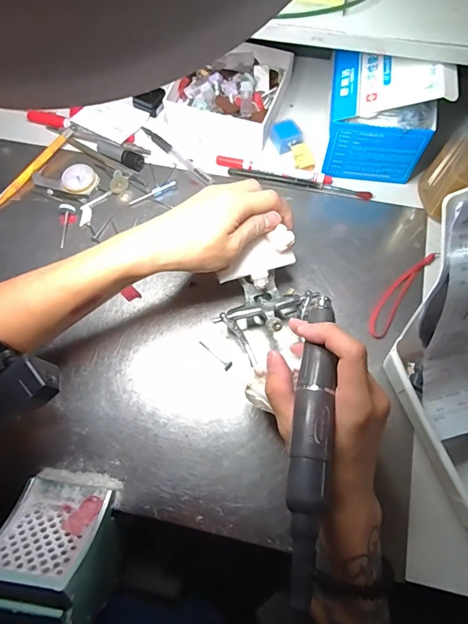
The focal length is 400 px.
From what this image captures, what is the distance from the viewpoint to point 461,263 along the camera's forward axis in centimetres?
23.2

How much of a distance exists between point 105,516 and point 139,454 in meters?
0.055

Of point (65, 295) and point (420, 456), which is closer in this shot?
point (65, 295)

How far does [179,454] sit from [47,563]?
4.86 inches

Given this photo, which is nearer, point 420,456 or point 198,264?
point 198,264

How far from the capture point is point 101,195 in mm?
463

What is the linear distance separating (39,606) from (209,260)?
0.883 feet

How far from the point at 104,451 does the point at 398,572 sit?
0.892ft

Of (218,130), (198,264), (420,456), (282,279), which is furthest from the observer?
(218,130)

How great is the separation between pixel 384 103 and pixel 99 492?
442mm

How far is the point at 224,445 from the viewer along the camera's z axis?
359 mm

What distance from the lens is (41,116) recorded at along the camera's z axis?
51.7 cm

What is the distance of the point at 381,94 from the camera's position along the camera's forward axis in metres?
0.378

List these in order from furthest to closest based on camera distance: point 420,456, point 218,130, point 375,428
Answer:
point 218,130 > point 420,456 > point 375,428

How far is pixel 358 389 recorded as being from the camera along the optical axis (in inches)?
9.98

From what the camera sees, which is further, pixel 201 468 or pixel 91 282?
pixel 201 468

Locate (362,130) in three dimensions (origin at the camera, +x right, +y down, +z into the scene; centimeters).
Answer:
(13.0, -18.3, 39.7)

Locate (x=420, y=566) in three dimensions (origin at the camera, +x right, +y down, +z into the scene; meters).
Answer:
(0.153, 0.208, 0.323)

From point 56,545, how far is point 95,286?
0.202m

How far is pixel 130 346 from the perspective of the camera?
1.291 ft

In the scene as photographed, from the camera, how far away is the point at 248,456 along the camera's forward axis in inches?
14.02

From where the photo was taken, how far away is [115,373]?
0.385m

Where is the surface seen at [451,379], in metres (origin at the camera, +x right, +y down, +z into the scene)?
(0.177, 0.055, 0.319)
